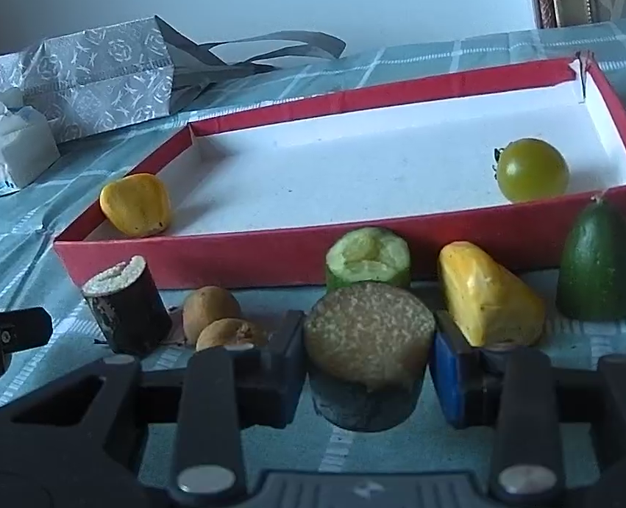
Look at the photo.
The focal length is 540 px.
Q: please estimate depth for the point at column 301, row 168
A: The point at column 301, row 168 appears at a camera distance of 37.0 centimeters.
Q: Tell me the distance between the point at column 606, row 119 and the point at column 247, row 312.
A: The real-world distance between the point at column 606, row 119 and the point at column 247, row 312 is approximately 22.6 centimeters.
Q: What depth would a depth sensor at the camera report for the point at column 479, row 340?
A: Seen from the camera, the point at column 479, row 340 lies at a depth of 18.1 centimeters.
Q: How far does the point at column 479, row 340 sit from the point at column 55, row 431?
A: As the crow flies, the point at column 55, row 431 to the point at column 479, row 340 is 14.7 centimeters.
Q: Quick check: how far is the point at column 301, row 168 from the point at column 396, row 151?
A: The straight-line distance between the point at column 301, row 168 and the point at column 396, row 151 is 6.5 centimeters.
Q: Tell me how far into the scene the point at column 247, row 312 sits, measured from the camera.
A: In this image, the depth of the point at column 247, row 312 is roughly 25.7 centimeters.
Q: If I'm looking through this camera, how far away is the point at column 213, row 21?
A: In this image, the depth of the point at column 213, row 21 is roughly 83.0 centimeters.
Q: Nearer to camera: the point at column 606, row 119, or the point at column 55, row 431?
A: Of the point at column 55, row 431 and the point at column 606, row 119, the one nearer the lens is the point at column 55, row 431.
